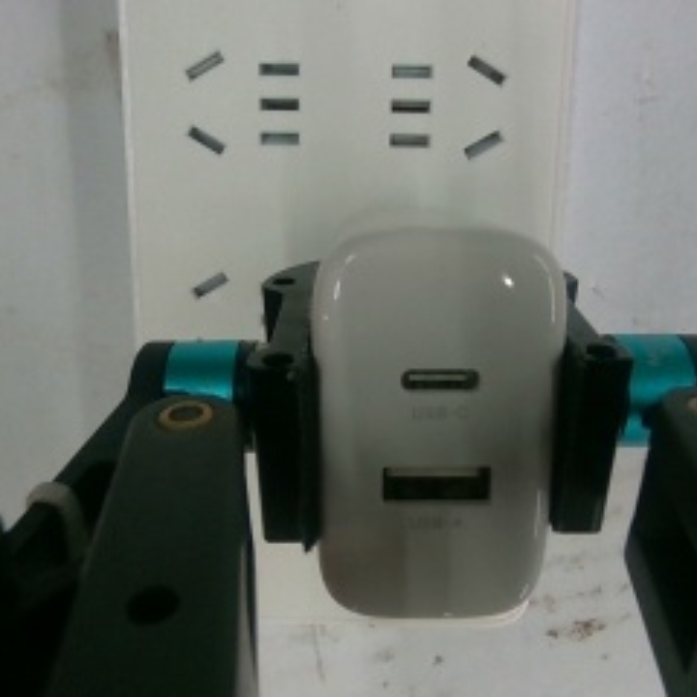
Seen from the camera, the glossy white USB charger lies at a depth of 8.4 cm.
The real width of the glossy white USB charger is roughly 3.1 cm.
Physically, the glossy white USB charger is about 5.5 cm in length.
